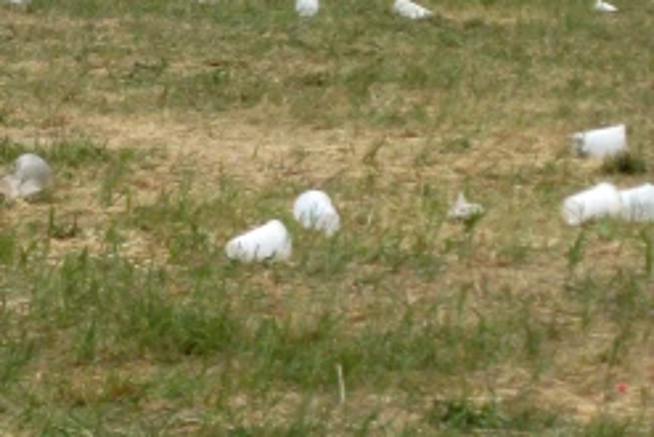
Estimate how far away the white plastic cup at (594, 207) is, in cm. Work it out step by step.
Edges: (560, 211), (620, 198)
Actual size ≈ 14.6 cm
Size in the image = √((620 - 560)² + (211 - 198)²) = 61 px
Focal length ≈ 5190 px
Distance = focal length × actual size / size in the image = 5190 × 14.6 / 61 = 1242.2 cm
